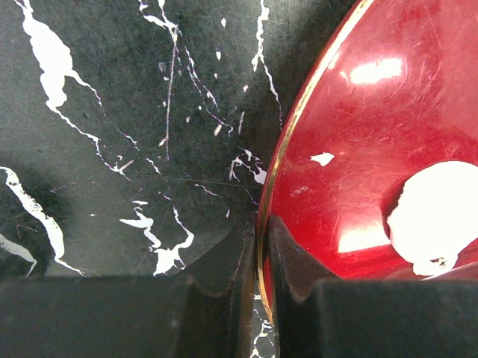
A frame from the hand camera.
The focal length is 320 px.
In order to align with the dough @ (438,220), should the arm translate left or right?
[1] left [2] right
2
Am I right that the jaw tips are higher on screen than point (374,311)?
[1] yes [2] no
1
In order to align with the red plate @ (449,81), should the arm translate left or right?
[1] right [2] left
1
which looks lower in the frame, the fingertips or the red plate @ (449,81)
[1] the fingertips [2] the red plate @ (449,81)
1
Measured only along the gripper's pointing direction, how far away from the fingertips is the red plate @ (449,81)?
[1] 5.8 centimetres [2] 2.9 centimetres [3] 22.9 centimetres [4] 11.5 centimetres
2
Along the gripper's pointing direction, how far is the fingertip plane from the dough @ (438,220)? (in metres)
0.007 metres.
